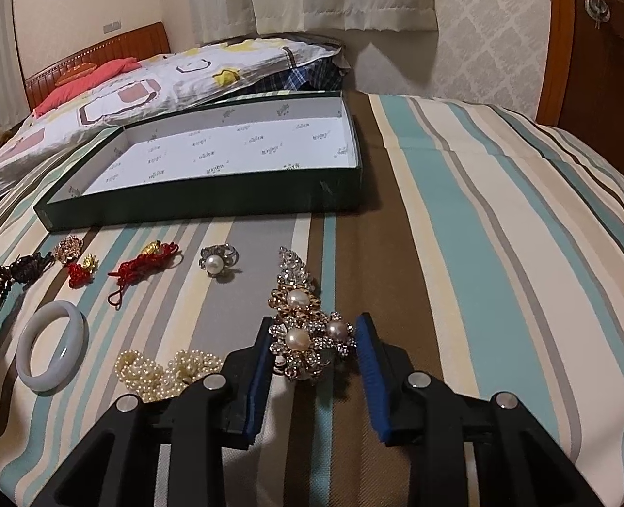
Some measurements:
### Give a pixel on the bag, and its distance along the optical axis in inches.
I don't see any bag in this image.

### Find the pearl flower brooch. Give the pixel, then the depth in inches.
(x=307, y=337), 4.3 inches

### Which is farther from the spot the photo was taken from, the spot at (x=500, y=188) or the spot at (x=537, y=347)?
The spot at (x=500, y=188)

